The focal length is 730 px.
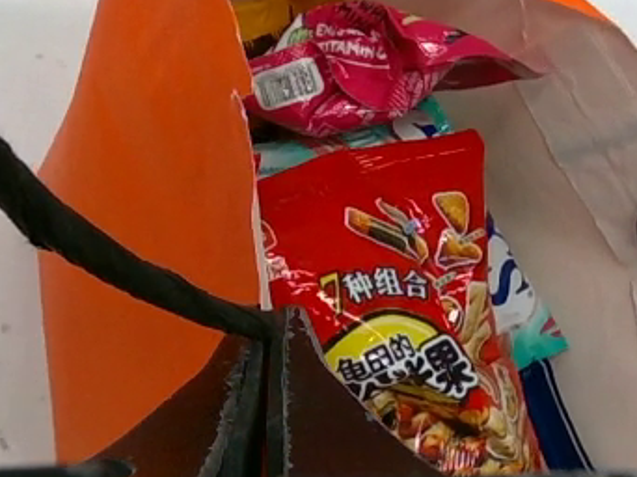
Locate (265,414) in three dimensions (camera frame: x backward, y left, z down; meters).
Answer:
(-0.095, 0.007, 0.022)

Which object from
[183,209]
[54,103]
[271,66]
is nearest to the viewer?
[183,209]

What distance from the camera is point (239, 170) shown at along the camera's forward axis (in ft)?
0.478

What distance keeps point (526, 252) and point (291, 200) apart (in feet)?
0.333

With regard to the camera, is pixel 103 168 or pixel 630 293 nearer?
pixel 103 168

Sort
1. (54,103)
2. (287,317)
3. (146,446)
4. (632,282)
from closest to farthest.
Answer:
(146,446) < (287,317) < (632,282) < (54,103)

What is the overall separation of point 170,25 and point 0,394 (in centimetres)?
26.2

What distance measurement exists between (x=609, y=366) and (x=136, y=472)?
0.699 ft

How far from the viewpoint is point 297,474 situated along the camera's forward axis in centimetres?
7.4

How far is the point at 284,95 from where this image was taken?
0.732 ft

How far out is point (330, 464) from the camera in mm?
78

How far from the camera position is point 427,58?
22.4cm

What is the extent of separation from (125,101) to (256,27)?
6.5cm

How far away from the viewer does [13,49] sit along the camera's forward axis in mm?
404

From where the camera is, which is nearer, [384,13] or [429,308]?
[429,308]

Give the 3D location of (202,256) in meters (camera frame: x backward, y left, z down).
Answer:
(-0.158, 0.025, 0.004)

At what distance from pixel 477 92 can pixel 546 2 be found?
0.132 feet

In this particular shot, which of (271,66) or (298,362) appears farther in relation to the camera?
(271,66)

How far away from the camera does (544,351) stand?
25.9 cm

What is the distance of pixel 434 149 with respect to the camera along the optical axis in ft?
0.742

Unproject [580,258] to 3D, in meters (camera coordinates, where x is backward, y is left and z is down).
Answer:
(-0.254, -0.091, 0.007)

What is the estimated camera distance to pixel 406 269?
8.09 inches

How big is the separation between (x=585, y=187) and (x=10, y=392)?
11.23 inches
